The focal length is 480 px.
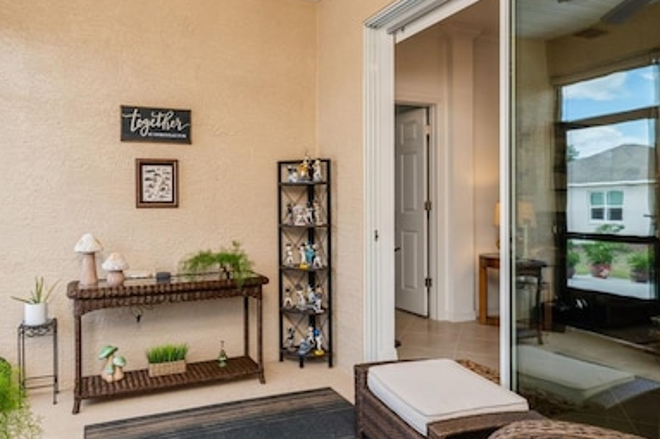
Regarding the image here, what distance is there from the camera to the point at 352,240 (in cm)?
348

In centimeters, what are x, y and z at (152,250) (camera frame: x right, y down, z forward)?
(-126, 21, 330)

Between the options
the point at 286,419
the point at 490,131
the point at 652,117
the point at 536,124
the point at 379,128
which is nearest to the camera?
the point at 652,117

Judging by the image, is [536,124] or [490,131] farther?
[490,131]

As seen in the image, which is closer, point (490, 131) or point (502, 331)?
point (502, 331)

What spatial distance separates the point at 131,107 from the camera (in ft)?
10.4

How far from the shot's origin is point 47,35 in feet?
9.51

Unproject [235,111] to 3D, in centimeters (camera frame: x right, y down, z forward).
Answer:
(-73, -82, 353)

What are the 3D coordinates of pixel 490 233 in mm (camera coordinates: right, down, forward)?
(1623, 127, 5200)

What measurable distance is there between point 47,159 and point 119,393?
155cm

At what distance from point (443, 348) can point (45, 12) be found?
385 cm

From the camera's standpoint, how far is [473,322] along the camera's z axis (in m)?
5.01

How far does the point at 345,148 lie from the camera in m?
3.50

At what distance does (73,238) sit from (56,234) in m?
0.11

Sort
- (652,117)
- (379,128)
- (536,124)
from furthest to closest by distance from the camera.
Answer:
1. (379,128)
2. (536,124)
3. (652,117)

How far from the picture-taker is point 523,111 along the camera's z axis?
2222 millimetres

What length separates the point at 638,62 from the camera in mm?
1762

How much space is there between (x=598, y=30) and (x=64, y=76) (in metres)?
2.97

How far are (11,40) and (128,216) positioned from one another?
1337 mm

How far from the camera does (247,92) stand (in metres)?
3.56

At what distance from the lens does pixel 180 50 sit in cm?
331

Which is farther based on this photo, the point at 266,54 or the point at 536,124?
the point at 266,54

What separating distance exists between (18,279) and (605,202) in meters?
3.21
